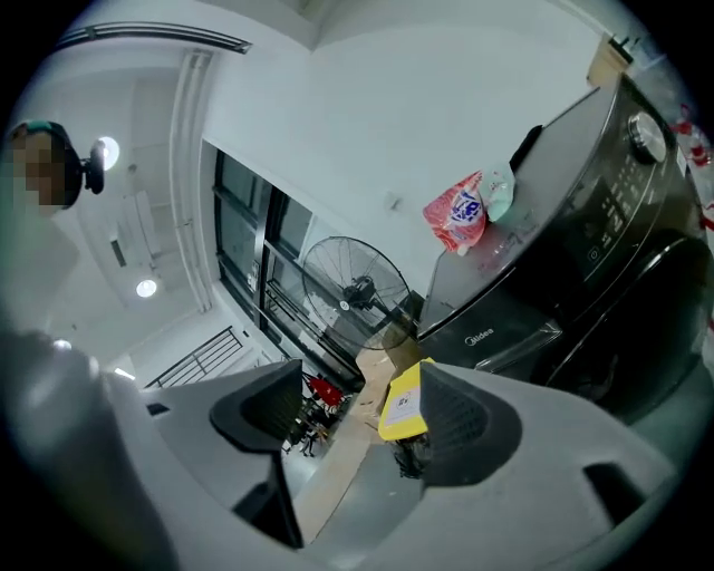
Give a pixel on the far-off yellow bin lid, and its distance along the optical axis in m. Don't guess: give "none" if it isn't shown.
403,400, 0.64m
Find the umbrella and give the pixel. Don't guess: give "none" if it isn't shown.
none
